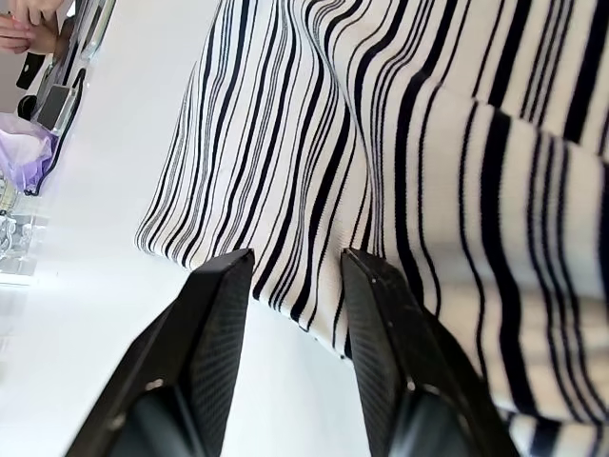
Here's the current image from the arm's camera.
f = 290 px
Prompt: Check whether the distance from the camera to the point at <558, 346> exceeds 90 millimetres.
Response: No

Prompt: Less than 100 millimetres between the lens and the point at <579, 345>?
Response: Yes

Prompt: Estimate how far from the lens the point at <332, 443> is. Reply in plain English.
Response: 92 millimetres.

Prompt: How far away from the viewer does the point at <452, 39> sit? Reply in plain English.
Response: About 88 millimetres.

